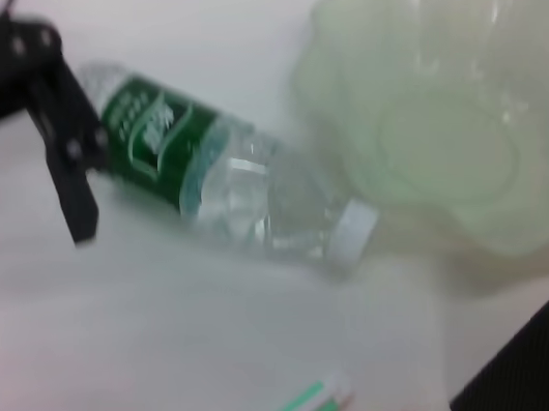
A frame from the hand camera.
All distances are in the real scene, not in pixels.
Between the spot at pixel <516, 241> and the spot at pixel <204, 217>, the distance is 16.0 centimeters.
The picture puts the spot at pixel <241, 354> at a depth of 31.6 centimeters.
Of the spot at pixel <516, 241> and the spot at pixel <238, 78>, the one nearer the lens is the spot at pixel <516, 241>.
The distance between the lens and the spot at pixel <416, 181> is 39.1 centimeters.
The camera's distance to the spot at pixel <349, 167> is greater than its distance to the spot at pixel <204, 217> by 6.1 centimeters.
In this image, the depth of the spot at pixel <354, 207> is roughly 32.2 centimeters.
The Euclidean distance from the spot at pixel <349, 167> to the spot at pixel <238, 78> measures 10.3 centimeters.
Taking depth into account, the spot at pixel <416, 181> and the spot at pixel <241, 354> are 15.7 centimeters apart.
